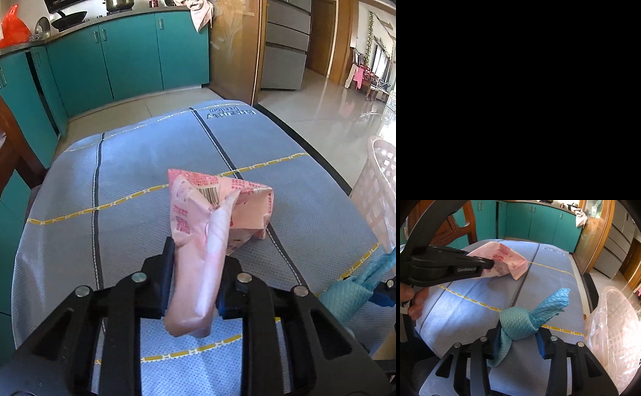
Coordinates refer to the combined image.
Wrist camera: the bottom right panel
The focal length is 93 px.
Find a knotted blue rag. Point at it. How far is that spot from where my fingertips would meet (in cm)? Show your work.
Where the fingertips would meet: pixel (520, 323), depth ≈ 12.9 cm
Knotted blue rag: pixel (519, 325), depth ≈ 9.6 cm
Forward = object depth - fingertip depth = 9.6 - 12.9 = -3.3 cm
Right of the fingertips ≈ -0.1 cm
Down from the fingertips ≈ -0.7 cm
Distance = √(forward² + right² + down²) = √((-3.3)² + (-0.1)² + (-0.7)²) = 3.4 cm
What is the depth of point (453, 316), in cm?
12.6
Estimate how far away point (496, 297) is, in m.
0.15
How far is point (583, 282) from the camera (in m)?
0.91
